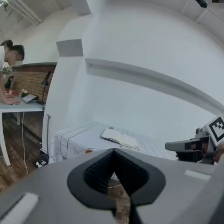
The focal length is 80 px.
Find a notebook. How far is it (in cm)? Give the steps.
Pixel: (120, 138)
Edge pixels: (103, 131), (139, 147)
Size in the image = sqrt((139 - 103)^2 + (147 - 131)^2) = 39 px
Real size ≈ 30.1 cm
Distance = focal length * real size / size in the image = 80 * 30.1 / 39 = 61.7 cm
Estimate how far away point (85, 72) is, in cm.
95.4
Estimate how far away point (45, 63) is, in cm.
99.9
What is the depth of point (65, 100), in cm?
84.2
